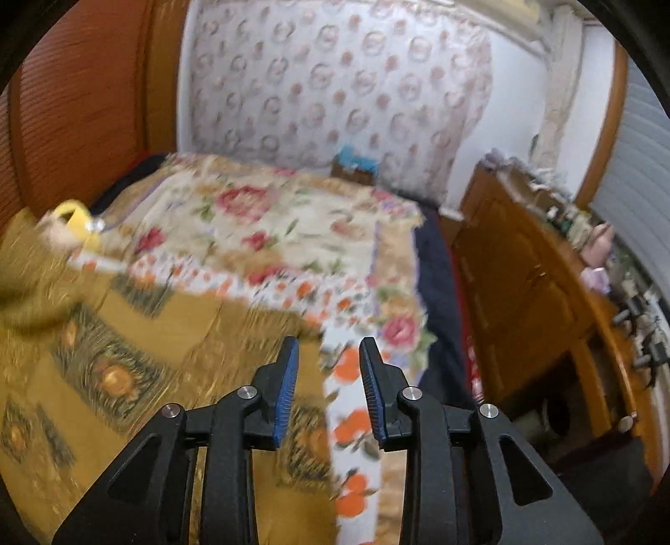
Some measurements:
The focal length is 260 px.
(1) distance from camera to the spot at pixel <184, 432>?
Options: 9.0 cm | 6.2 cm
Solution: 6.2 cm
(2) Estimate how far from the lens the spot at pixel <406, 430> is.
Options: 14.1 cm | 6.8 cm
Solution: 6.8 cm
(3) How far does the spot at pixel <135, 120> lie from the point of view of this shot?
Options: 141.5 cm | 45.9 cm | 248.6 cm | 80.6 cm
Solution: 80.6 cm
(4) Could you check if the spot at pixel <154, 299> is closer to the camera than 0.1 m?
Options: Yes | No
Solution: No
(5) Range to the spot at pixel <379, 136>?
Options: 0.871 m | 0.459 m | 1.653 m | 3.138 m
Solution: 1.653 m
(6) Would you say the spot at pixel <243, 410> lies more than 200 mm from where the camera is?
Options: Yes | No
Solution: No
